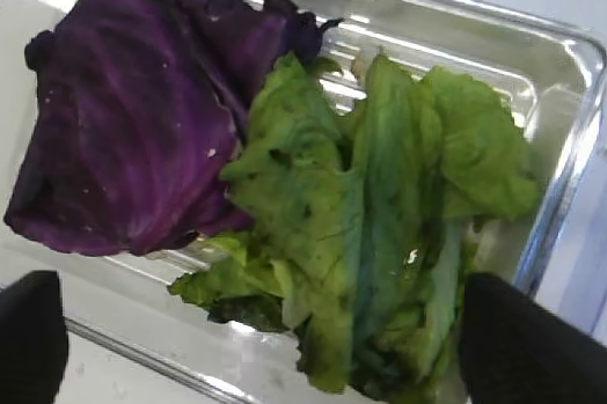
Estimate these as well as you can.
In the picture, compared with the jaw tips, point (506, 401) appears lower.
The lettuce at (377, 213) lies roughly 7.0 centimetres from the fingertips.
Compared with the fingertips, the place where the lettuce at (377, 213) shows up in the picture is higher.
